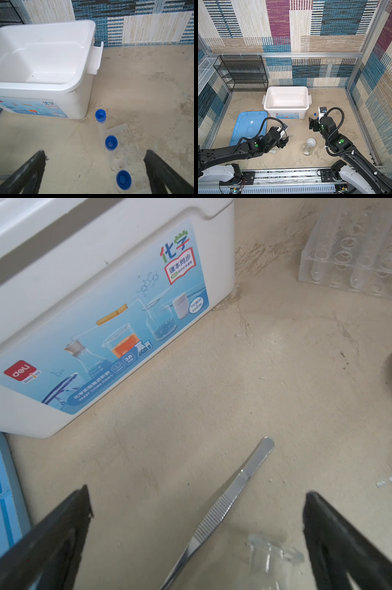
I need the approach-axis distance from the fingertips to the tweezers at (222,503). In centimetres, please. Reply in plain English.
Only counting the approach direction, the tweezers at (222,503) is forward of the fingertip plane by 6.5 centimetres.
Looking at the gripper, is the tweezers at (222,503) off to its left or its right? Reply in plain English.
Relative to my fingers, the tweezers at (222,503) is on my right.
